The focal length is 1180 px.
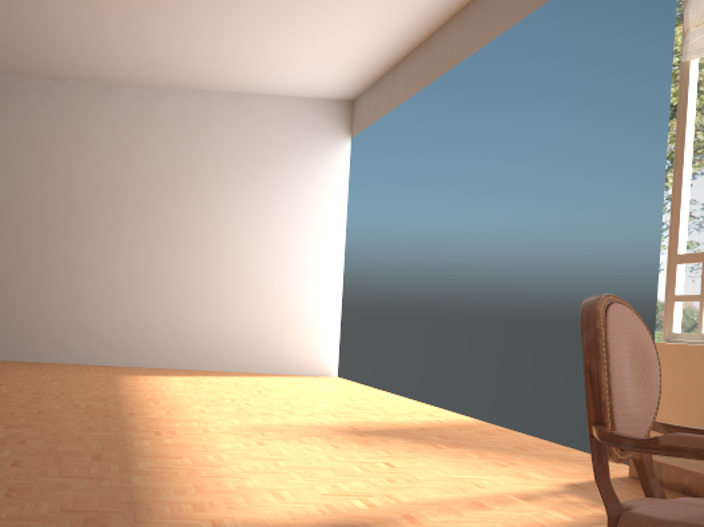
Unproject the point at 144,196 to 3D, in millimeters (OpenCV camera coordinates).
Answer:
(-2939, -953, 16733)

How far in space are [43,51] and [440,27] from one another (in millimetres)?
5119

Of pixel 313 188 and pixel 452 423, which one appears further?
pixel 313 188

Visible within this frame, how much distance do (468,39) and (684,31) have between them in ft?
15.8

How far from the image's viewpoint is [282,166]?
675 inches

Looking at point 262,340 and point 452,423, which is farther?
point 262,340

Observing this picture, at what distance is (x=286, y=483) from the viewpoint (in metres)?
5.84

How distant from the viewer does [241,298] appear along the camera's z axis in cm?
1697

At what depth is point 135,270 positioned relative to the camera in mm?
16672

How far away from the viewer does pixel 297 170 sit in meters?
17.2

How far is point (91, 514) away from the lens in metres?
4.59

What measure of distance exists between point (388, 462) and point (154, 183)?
412 inches

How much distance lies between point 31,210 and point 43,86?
175 cm

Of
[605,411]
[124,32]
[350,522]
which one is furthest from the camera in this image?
[124,32]

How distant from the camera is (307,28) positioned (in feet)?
43.4

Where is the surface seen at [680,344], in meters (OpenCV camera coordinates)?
(1.77, 0.45, 6.65)

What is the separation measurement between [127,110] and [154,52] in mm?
2235

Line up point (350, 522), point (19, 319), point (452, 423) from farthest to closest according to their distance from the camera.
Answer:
point (19, 319)
point (452, 423)
point (350, 522)

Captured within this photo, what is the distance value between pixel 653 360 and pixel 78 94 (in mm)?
14544

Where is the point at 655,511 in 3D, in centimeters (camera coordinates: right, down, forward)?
(69, 57, 276)

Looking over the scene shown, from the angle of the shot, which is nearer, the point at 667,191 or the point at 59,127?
the point at 667,191

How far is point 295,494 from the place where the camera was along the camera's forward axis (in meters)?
5.51

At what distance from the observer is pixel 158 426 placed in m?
8.31
